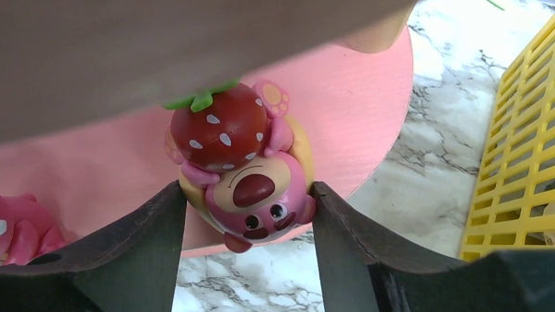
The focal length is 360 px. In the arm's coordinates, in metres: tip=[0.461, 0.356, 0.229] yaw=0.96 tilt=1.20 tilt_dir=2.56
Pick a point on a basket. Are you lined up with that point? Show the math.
Basket: pixel (511, 217)
Going straight down, the gripper lands at: (248, 189)
Gap right in the picture ≈ 0.169 m
Gap up in the picture ≈ 0.000 m
Picture right, in the arm's axes = (cos(yaw), sin(yaw)) = (cos(0.96), sin(0.96)) = (0.574, 0.819)
Picture up, in the arm's axes = (-sin(yaw), cos(yaw)) = (-0.819, 0.574)
Move = gap right * picture right + gap up * picture up = 0.169 * (0.574, 0.819) + 0.000 * (-0.819, 0.574) = (0.097, 0.138) m
New position = tip + move = (0.461, 0.356) + (0.097, 0.138) = (0.558, 0.494) m
Length of the move = sqrt(0.097^2 + 0.138^2) = 0.169 m
Lined up (within 0.02 m)? 0.169 >= 0.02, so no
